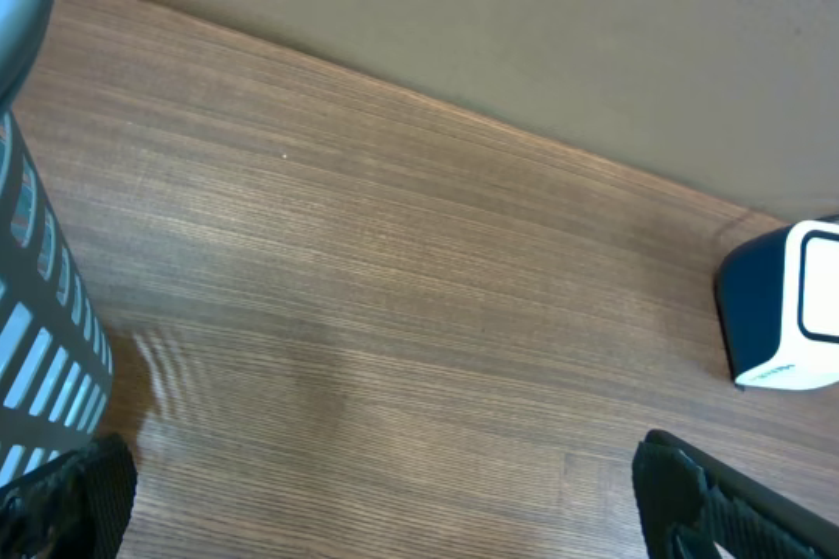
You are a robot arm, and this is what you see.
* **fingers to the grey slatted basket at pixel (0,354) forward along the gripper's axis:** 4.8 cm
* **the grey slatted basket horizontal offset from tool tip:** left: 11.0 cm
